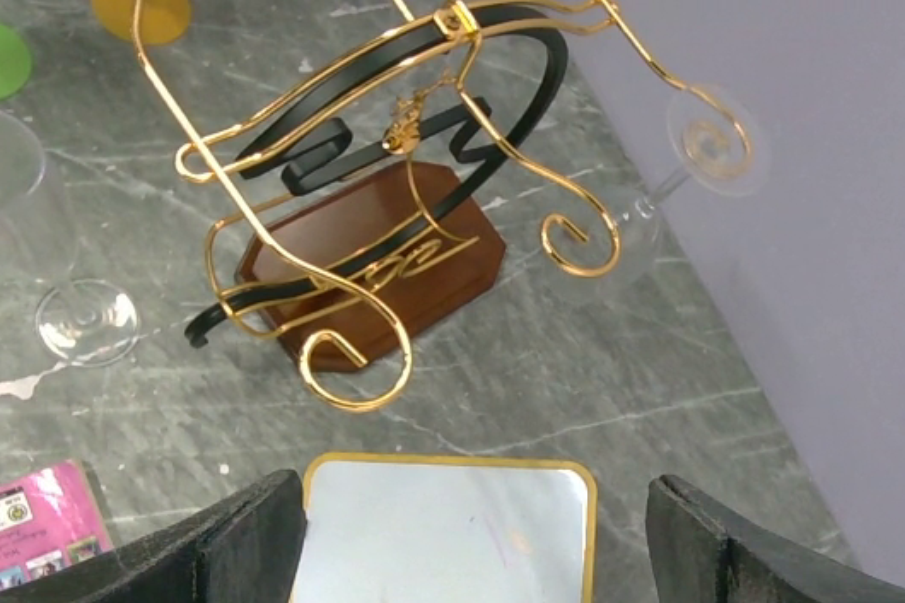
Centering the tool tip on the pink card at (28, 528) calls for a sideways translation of 31 centimeters left.
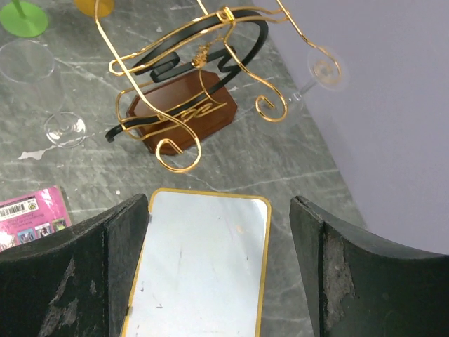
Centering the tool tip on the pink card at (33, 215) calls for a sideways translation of 31 centimeters left.
